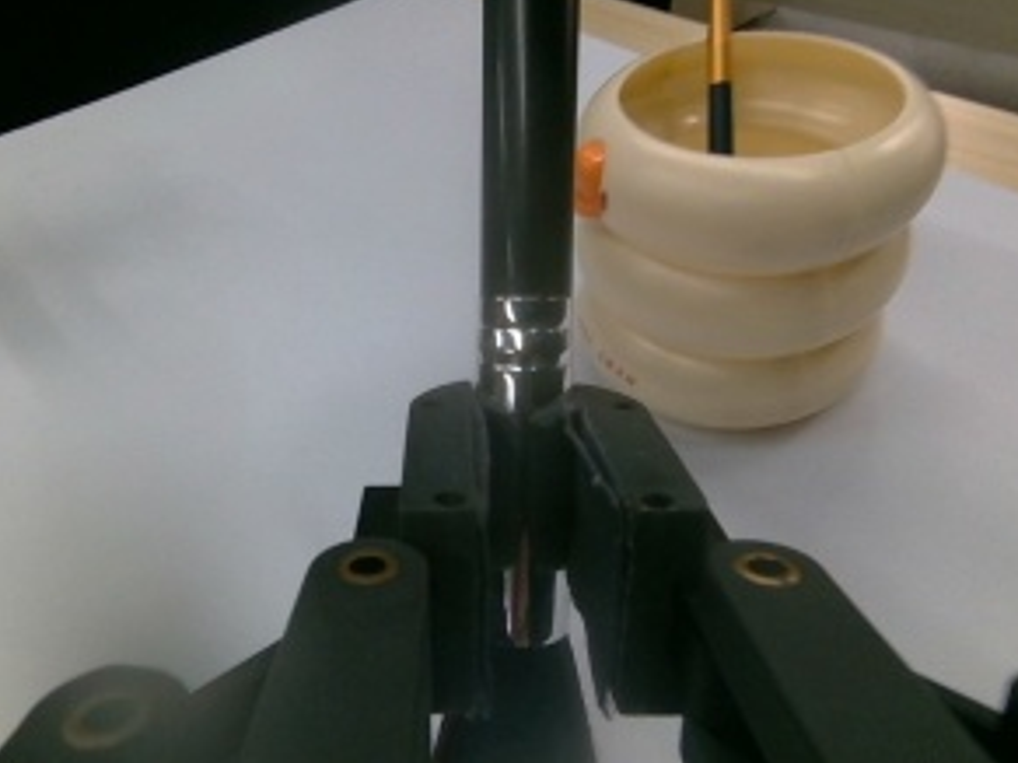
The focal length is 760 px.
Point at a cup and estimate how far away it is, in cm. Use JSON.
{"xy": [739, 246], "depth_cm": 19.7}
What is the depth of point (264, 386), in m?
0.303
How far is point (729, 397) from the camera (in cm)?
23.9
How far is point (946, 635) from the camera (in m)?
0.200
